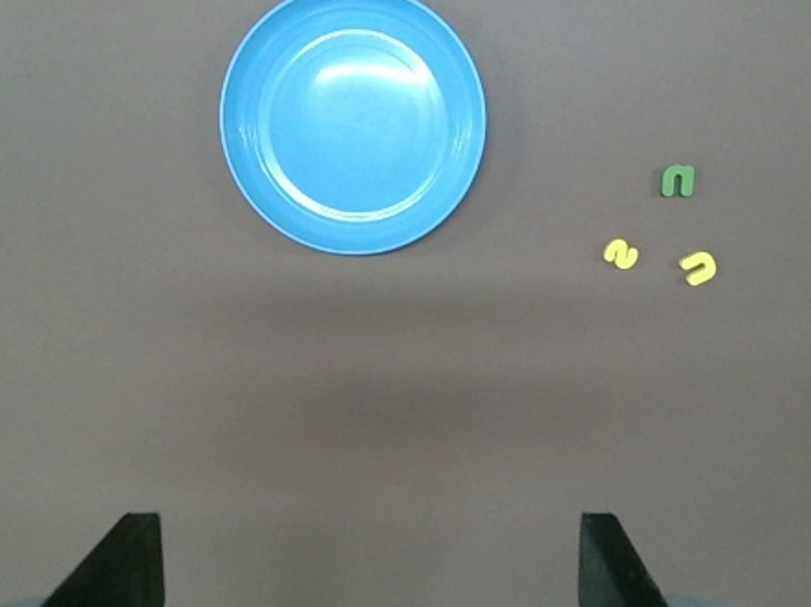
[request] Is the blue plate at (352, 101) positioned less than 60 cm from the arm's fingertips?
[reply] yep
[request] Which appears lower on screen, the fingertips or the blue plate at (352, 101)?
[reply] the fingertips
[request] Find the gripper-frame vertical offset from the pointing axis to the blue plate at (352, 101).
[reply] up: 14.9 cm
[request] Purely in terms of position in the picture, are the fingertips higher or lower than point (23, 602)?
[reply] higher
